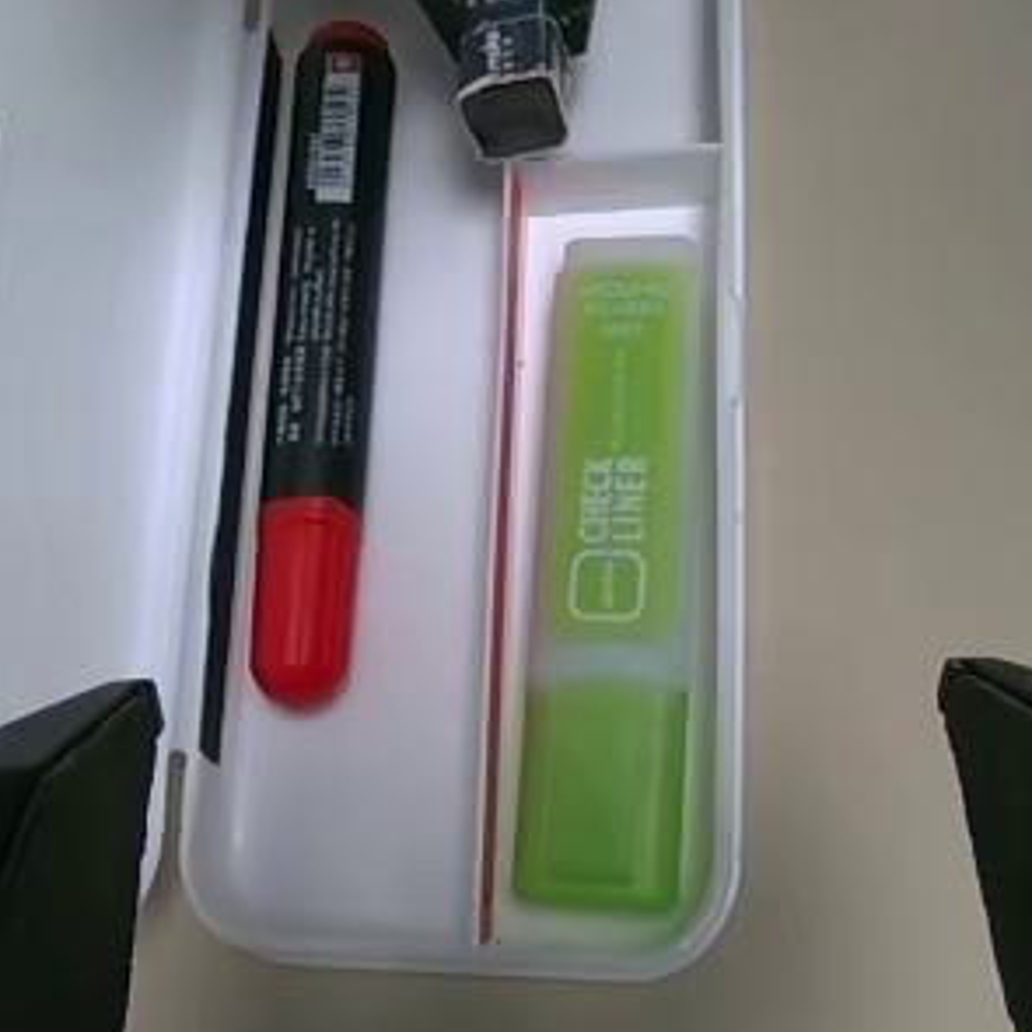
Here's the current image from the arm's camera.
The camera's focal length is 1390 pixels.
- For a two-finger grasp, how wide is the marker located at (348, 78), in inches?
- 0.7 inches
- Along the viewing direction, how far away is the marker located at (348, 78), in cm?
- 24.9 centimetres
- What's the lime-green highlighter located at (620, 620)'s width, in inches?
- 1.1 inches
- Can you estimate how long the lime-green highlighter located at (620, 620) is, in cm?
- 11.5 centimetres
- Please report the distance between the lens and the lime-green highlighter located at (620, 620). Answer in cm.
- 22.3 centimetres
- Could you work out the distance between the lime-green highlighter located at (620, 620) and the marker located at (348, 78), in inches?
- 4.4 inches
